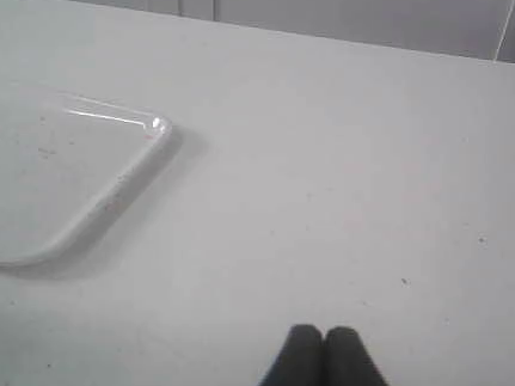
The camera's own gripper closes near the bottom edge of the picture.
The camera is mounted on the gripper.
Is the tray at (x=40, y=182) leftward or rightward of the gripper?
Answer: left
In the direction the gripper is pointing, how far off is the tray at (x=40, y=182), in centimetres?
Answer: 28.9
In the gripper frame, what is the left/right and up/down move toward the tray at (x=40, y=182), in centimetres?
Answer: left by 19.0, down by 5.0
